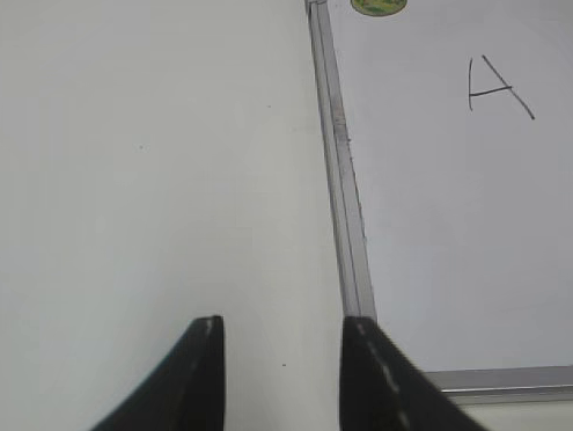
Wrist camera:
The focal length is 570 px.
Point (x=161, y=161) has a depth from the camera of 19.1 inches.
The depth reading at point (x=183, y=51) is 22.9 inches.
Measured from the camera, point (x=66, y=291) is 16.1 inches away.
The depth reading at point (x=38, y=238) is 17.3 inches.
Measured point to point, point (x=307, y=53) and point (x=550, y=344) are 13.6 inches apart.
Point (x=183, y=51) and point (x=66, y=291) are 11.3 inches apart.
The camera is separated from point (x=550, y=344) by 14.5 inches.
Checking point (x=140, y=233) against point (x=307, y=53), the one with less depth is point (x=140, y=233).
